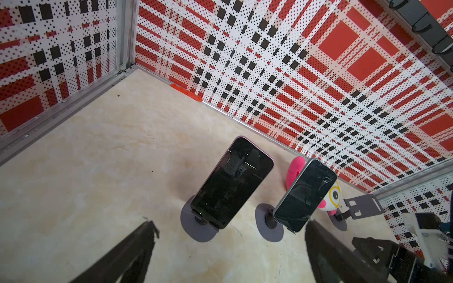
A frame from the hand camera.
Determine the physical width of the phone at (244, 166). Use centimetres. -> 7.0
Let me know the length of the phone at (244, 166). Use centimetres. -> 14.7
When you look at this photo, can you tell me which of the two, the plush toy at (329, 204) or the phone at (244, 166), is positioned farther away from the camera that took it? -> plush toy
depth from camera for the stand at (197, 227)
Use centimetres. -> 30.9
